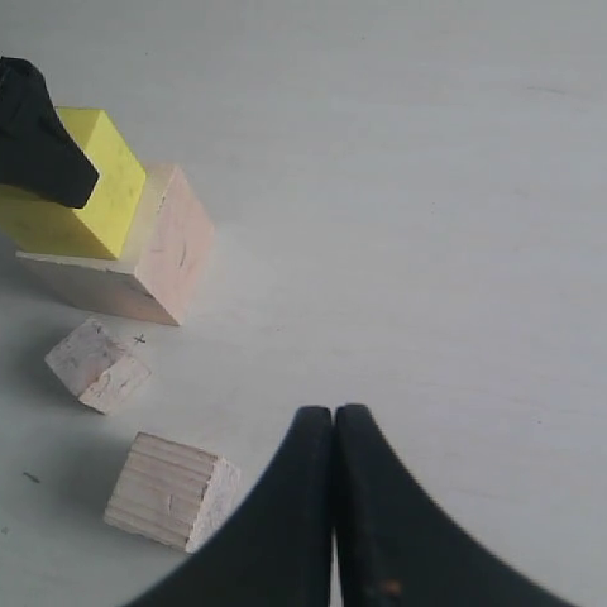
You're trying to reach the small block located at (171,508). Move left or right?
left

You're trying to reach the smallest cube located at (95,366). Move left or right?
left

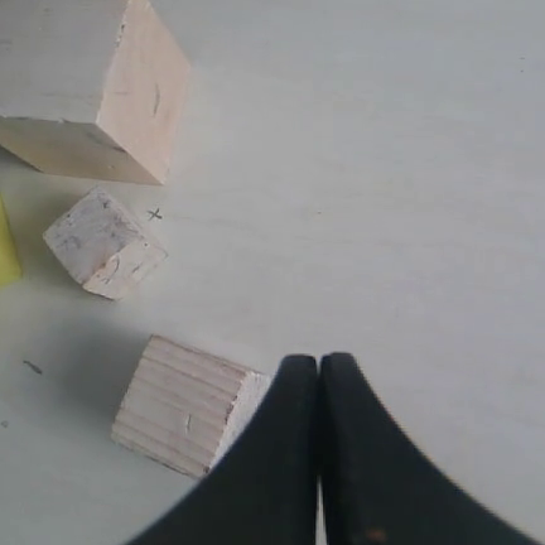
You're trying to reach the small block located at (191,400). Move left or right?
left

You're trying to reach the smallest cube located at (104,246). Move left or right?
left

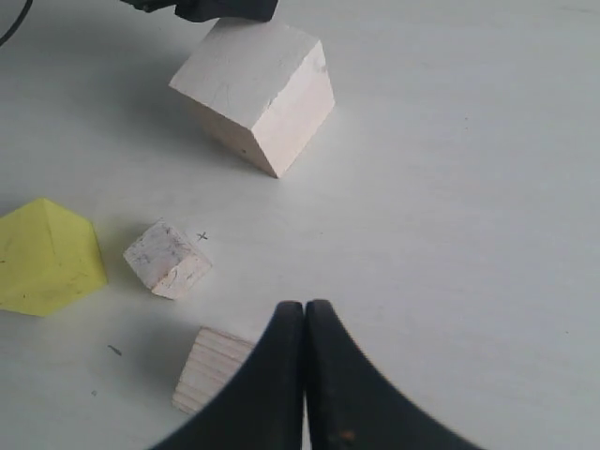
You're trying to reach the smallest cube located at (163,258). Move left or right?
left

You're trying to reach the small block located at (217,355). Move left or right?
left

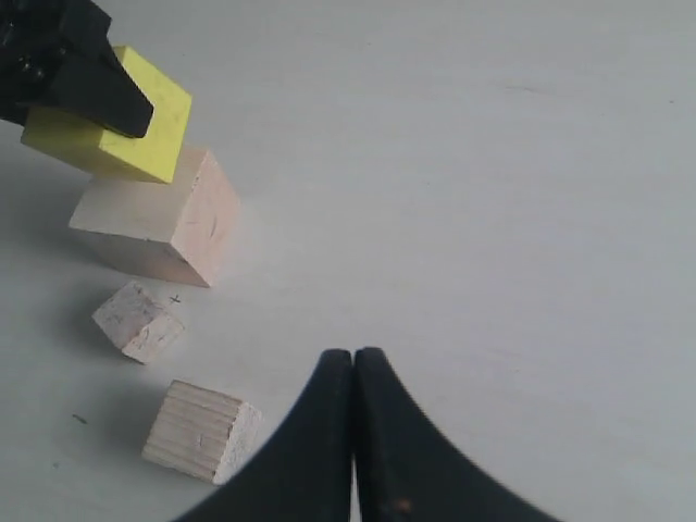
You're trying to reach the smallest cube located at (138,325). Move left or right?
left

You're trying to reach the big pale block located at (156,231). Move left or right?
left

